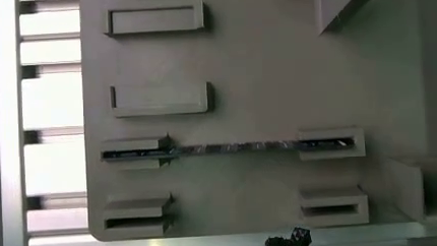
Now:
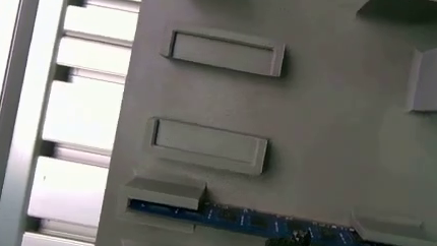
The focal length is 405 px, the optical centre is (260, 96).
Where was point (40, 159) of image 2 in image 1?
[26, 147]
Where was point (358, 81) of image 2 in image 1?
[272, 18]
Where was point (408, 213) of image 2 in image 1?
[341, 117]
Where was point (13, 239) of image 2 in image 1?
[19, 221]
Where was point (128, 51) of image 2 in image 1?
[78, 40]
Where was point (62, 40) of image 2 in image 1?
[22, 44]
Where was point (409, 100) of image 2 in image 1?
[318, 24]
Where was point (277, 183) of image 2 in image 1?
[226, 117]
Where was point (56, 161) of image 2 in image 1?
[40, 145]
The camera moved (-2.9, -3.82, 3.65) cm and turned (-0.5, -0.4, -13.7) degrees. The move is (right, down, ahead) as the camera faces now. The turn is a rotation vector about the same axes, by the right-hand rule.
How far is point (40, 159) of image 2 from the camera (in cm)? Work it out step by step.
In image 1: (26, 147)
Lens distortion: small
Corrected for the turn = (26, 147) rotated by (0.5, 0.4, 13.7) degrees = (25, 87)
Shift in y = 87 - 159 = -72 px
Pixels from centre = 87 - 96 = -9 px
Depth = (focal length × move down - pixels from centre × move ahead) / shift = (405 × (-3.82) - (-9) × 3.65) / (-72) = (-1547.1 - (-32.85)) / (-72) = -1514.25 / (-72) = 21.0 cm
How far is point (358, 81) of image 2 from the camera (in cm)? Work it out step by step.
In image 1: (272, 18)
Lens distortion: small
Corrected for the turn = (272, 18) rotated by (0.5, 0.4, 13.7) degrees = (293, 20)
Shift in x = 293 - 358 = -65 px
Pixels from centre = 293 - 260 = 33 px
Depth = (focal length × move right - pixels from centre × move ahead) / shift = (405 × (-2.9) - 33 × 3.65) / (-65) = (-1174.5 - 120.45) / (-65) = -1294.95 / (-65) = 19.9 cm
